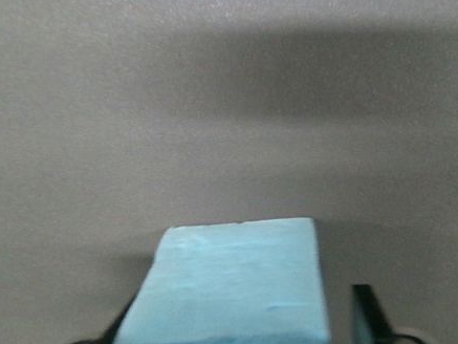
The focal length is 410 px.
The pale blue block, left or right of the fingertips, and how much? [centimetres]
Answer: left by 0.5 cm
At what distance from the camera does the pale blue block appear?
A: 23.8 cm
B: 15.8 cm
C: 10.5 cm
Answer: C
